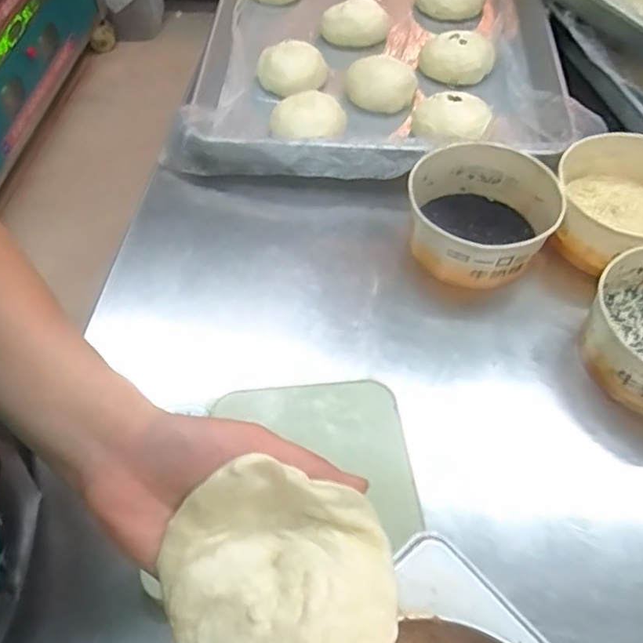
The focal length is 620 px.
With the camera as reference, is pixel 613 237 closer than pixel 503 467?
No

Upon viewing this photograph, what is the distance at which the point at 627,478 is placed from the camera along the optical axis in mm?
504

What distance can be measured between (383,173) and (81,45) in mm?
2184

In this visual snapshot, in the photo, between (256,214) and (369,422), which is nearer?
(369,422)

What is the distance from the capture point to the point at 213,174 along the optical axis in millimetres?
658

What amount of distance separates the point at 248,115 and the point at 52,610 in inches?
22.40

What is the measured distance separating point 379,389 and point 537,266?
235 mm

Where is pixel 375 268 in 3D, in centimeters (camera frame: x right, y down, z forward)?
(5.0, -5.2, 60.3)

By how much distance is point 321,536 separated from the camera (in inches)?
11.21

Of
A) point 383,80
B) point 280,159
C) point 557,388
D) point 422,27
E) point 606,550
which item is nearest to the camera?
point 606,550

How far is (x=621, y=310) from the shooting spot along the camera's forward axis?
1.819ft

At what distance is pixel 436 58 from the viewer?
0.755m

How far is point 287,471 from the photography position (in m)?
0.277

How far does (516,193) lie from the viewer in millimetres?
623

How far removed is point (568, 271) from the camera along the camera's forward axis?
613mm

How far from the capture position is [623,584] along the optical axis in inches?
18.08

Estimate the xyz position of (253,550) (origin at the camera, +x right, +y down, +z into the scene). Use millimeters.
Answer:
(-31, 103, 283)

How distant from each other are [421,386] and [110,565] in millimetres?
277

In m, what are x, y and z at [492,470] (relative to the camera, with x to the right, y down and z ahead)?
(0.129, 0.113, 0.502)

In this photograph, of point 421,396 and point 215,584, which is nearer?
point 215,584

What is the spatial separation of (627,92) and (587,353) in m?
0.322

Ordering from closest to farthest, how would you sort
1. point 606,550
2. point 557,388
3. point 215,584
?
1. point 215,584
2. point 606,550
3. point 557,388

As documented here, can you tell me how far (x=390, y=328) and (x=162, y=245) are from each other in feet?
0.792
